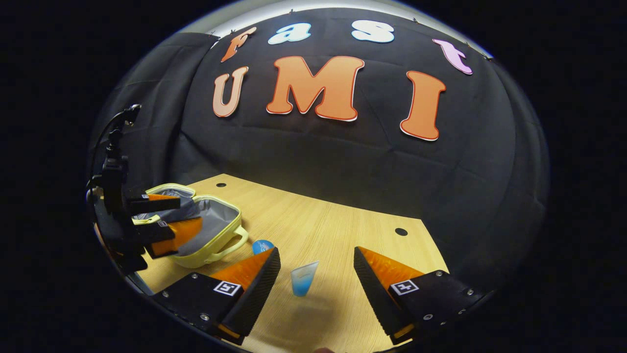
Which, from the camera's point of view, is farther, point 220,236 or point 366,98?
point 366,98

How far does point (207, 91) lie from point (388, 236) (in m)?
1.229

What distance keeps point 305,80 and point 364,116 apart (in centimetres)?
26.6

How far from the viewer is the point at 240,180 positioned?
2.555 feet

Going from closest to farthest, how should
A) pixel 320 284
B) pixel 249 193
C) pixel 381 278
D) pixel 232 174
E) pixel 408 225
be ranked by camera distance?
pixel 381 278 → pixel 320 284 → pixel 408 225 → pixel 249 193 → pixel 232 174

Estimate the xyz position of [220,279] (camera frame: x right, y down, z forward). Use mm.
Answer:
(-67, 78, 73)

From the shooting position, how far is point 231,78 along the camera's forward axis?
546 mm

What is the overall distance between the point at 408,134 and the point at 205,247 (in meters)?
0.676

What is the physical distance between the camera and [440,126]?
0.391 metres

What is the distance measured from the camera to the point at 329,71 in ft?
1.412

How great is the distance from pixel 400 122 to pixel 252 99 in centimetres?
60.3

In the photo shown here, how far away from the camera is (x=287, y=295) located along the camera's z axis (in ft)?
0.784

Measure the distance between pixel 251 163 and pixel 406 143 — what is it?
672 mm

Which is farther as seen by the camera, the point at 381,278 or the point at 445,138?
the point at 445,138

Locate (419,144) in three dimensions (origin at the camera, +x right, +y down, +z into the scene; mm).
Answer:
(358, -144, 450)

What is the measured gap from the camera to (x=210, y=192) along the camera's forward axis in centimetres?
60.6

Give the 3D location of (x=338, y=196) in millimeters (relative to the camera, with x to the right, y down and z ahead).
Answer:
(91, 70, 646)

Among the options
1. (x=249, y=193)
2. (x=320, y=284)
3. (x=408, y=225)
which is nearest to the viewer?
(x=320, y=284)

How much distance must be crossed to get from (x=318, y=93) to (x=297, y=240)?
550 mm

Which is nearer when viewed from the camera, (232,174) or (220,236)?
(220,236)

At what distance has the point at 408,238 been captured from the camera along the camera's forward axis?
0.454 meters

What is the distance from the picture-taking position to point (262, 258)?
12.0 cm

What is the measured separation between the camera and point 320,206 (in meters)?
0.633
